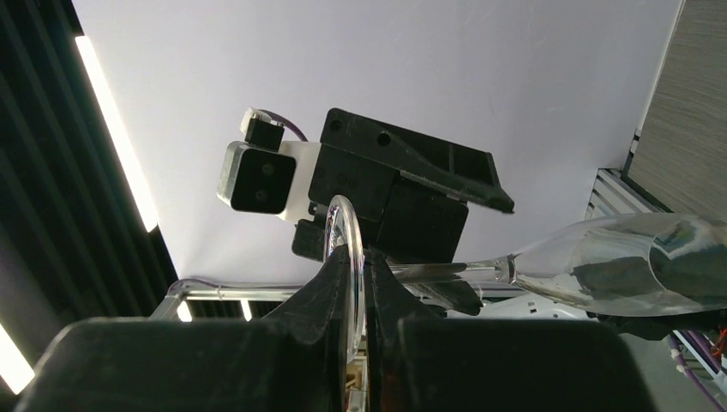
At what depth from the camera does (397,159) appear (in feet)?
0.660

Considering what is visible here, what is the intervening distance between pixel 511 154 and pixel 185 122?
618 millimetres

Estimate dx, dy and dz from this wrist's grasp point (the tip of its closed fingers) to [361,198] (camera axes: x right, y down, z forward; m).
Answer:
(0.000, -0.022, 0.077)

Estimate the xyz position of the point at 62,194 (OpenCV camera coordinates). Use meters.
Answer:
(-1.432, -0.060, 1.729)

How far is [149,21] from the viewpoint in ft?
2.015

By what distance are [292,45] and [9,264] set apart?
1.665m

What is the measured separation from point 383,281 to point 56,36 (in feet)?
7.761

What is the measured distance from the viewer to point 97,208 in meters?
1.914

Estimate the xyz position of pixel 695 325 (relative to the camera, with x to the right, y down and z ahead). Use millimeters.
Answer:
(383, 138, 426)

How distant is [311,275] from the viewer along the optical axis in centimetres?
85.7

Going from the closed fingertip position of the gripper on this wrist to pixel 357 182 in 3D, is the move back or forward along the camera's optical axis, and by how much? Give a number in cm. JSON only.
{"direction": "forward", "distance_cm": 7.6}

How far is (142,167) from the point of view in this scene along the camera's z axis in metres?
0.747

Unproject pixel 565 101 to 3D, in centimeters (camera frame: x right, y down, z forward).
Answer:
(34.9, -18.4, 64.3)

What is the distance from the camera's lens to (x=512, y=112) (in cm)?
65.7

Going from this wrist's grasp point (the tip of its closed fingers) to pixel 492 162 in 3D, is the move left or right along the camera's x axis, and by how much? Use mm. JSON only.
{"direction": "right", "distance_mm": 76}

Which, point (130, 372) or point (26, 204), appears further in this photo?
point (26, 204)

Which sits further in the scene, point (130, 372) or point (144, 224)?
point (144, 224)

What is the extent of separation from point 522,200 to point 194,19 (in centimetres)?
68.1

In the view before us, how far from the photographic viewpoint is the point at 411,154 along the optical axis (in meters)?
0.197

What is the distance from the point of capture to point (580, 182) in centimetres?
71.4

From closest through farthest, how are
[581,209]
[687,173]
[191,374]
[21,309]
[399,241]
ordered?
[191,374] → [399,241] → [687,173] → [581,209] → [21,309]

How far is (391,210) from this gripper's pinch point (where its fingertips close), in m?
0.080

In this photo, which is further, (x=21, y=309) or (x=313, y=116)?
(x=21, y=309)

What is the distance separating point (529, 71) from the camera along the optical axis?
24.50 inches

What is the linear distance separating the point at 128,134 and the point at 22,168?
4.307 ft

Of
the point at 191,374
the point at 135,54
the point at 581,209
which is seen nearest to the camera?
the point at 191,374

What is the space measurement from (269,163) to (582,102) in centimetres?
61.5
